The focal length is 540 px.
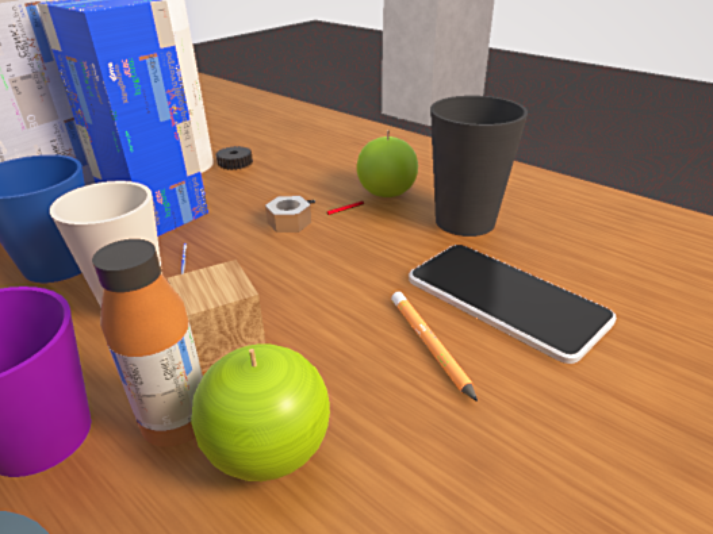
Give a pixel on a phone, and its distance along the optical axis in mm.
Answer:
(516, 302), 422 mm

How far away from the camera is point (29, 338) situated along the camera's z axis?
33.0 cm

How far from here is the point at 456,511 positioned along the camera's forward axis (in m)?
0.281

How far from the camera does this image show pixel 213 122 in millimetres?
815

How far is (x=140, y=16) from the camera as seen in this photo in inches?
17.75

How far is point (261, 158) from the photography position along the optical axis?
0.695 m

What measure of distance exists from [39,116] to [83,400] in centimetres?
30.5

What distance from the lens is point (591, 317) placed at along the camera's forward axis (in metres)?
0.405

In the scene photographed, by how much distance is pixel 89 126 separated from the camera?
496 millimetres

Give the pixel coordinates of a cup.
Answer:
(29, 211)

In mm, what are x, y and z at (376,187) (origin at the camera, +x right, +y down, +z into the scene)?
(22, -82, 570)

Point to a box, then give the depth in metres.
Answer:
(129, 98), 0.465 metres

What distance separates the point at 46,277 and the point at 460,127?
374 mm

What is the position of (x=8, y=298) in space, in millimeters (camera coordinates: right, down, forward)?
(-204, 19, 319)

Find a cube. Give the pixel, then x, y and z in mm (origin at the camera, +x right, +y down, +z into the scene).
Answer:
(219,310), at (-90, 29, 356)

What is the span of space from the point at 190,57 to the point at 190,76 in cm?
1.9

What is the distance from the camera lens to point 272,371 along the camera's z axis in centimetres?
27.7
